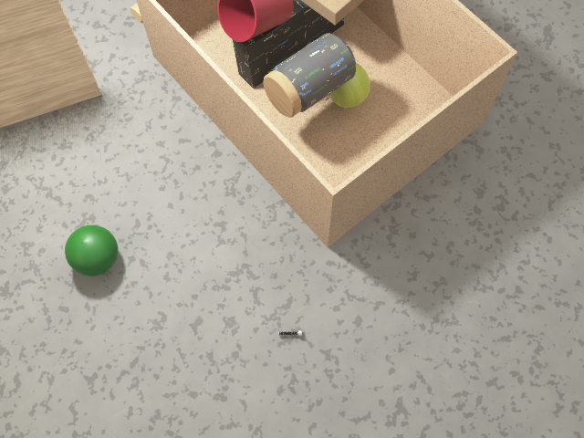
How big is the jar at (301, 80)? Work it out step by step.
Real size: about 12.2 cm
Endpoints: (271, 101), (349, 49)
Size in pixels = sqrt((349 - 271)^2 + (101 - 49)^2) = 94 px
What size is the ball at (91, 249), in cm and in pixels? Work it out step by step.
Real size: about 6.5 cm
Endpoints: (91, 224), (91, 276)
Size in pixels = 276 - 224 = 52 px
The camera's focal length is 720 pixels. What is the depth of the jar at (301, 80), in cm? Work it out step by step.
Distance from the camera = focal length * real size / size in pixels = 720 * 12.2 / 94 = 93.4 cm
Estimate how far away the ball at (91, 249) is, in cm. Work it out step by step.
Distance from the camera = focal length * real size / size in pixels = 720 * 6.5 / 52 = 90.0 cm
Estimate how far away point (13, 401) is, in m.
0.900
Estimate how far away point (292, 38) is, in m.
1.038
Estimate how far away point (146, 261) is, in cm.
96.9
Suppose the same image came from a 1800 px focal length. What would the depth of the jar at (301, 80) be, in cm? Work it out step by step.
Distance from the camera = focal length * real size / size in pixels = 1800 * 12.2 / 94 = 233.6 cm
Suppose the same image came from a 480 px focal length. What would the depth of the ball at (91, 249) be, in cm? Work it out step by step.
Distance from the camera = focal length * real size / size in pixels = 480 * 6.5 / 52 = 60.0 cm
